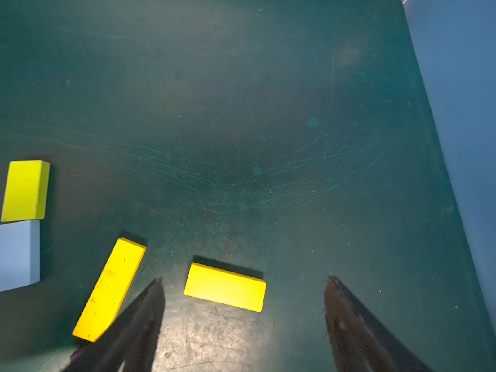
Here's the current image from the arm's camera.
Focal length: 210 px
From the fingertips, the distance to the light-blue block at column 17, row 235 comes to 26.1 centimeters.
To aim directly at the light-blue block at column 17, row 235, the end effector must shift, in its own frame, down.
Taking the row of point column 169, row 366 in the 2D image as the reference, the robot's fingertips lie above it.
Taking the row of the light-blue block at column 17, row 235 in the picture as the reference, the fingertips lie below it.
